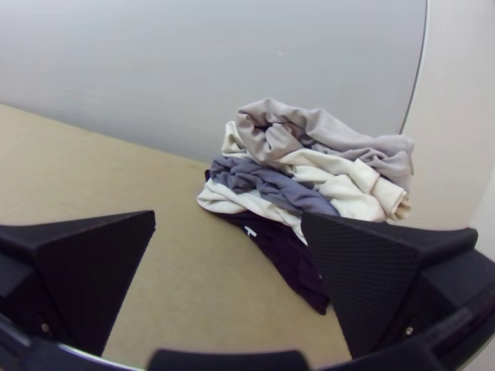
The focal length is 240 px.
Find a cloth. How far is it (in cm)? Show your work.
Location: (237, 173)
Endpoints: (270, 201), (281, 173)
Apparent size = √((281 − 270)² + (201 − 173)²) = 30 px
Real size ≈ 3.8 cm
Depth = focal length × real size ÷ apparent size = 240 × 3.8 ÷ 30 = 30.4 cm
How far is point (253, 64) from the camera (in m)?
0.553
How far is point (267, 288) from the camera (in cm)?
24.6
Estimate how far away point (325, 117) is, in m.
0.269
